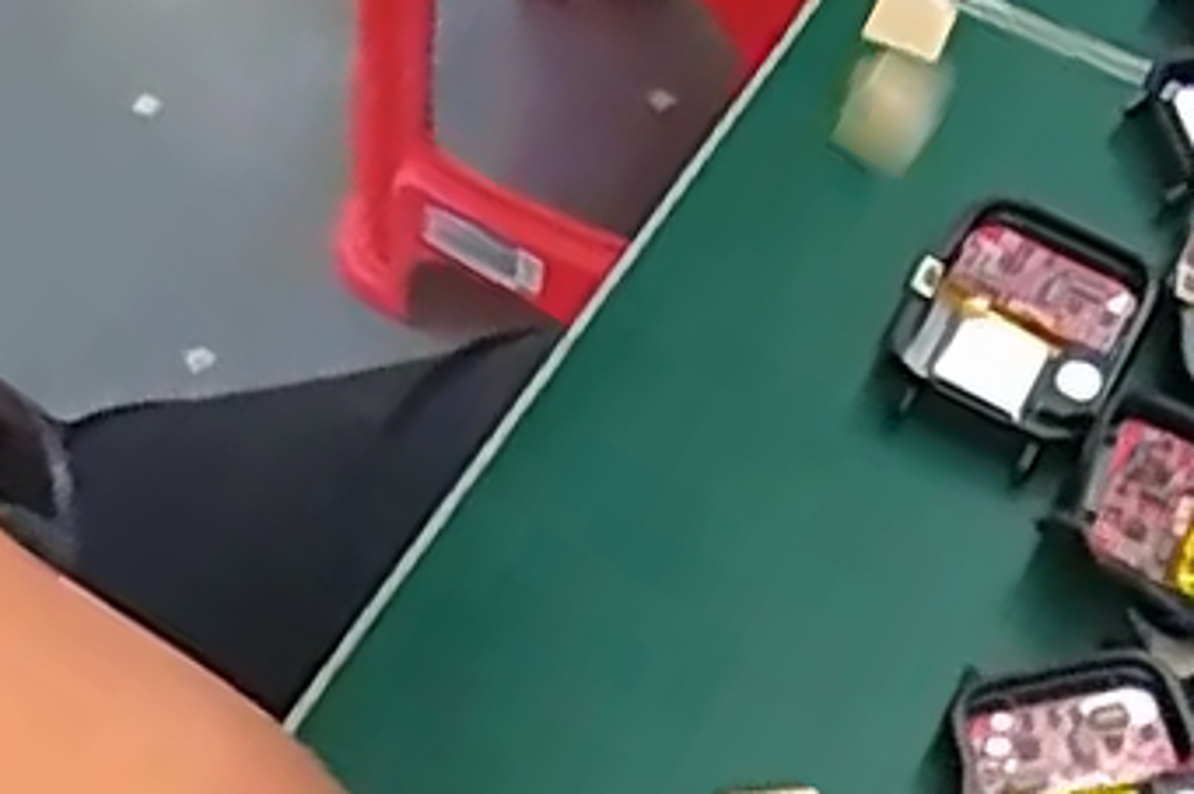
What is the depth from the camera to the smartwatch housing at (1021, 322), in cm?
33.2
